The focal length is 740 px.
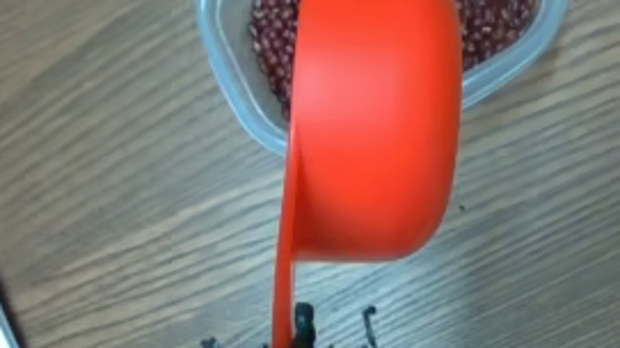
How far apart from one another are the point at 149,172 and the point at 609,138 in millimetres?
246

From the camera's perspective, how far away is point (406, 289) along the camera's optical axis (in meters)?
0.390

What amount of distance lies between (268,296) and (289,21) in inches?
5.72

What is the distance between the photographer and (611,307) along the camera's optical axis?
0.372 meters

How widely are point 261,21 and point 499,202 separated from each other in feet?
0.504

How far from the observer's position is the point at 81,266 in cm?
42.2

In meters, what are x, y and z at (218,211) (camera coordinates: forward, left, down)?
(0.410, 0.050, 0.020)

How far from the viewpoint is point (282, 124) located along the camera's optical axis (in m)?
0.353

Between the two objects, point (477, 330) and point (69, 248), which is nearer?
point (477, 330)

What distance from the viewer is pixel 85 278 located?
0.421m

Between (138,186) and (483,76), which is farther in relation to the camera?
(138,186)

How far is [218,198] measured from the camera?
0.410 m

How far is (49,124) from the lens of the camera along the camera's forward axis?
0.430m

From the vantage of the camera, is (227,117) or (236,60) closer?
(236,60)

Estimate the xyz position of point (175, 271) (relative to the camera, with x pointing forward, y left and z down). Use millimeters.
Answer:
(412, 74, 53)

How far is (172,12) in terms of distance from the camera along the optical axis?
1.380 ft

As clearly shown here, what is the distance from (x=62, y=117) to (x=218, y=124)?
3.68 inches

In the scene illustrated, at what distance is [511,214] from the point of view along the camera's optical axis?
15.08 inches

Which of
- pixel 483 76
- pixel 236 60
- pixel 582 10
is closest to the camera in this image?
pixel 483 76

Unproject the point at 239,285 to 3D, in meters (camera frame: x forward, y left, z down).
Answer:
(0.405, 0.038, 0.059)

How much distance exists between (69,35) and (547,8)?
0.884 feet

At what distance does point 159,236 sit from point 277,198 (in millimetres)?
70

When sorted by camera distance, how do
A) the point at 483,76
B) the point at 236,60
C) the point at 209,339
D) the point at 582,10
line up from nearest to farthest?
the point at 483,76, the point at 236,60, the point at 582,10, the point at 209,339
